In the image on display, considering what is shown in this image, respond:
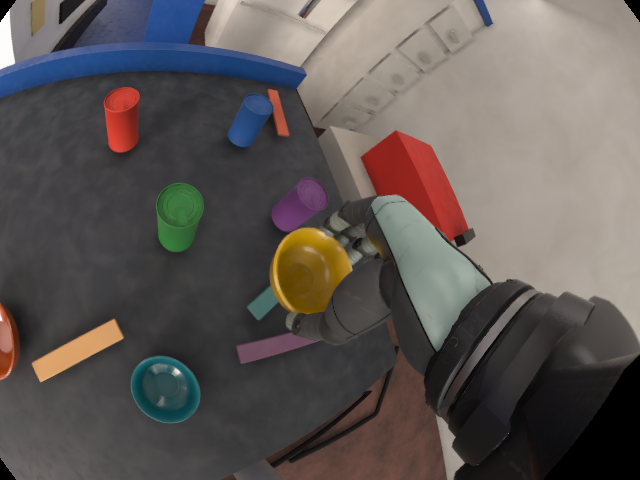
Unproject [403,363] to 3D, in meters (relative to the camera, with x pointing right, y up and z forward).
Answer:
(0.782, -1.156, 1.879)

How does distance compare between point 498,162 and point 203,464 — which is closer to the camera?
point 203,464

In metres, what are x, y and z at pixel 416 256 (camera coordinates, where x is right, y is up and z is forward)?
(0.037, -0.006, 0.085)

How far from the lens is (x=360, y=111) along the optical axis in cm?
194.8

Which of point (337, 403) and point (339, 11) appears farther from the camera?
point (339, 11)

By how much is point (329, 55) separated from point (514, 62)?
1.645 metres

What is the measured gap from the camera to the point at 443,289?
0.229ft

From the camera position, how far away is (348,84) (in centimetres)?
167.1

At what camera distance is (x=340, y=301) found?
4.19 inches

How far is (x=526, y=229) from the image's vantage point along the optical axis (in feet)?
4.008

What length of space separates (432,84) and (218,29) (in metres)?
1.924

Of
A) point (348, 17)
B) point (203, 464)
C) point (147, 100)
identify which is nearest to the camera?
point (203, 464)

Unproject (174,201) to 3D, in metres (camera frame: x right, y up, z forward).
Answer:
(-0.177, 0.047, 0.244)

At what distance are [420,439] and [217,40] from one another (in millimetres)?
4293

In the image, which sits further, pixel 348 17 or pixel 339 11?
pixel 348 17

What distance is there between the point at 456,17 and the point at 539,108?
87.5 cm

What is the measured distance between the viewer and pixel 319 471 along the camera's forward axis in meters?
1.074

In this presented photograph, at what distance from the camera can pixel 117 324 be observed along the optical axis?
0.219m

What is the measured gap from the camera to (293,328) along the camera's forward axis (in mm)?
152

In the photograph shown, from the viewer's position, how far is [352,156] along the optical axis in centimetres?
88.5

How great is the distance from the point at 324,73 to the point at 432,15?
1157mm

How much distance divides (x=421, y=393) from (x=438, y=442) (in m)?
0.981

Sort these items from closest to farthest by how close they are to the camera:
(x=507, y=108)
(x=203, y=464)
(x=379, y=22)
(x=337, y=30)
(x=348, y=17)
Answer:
(x=203, y=464)
(x=507, y=108)
(x=379, y=22)
(x=348, y=17)
(x=337, y=30)
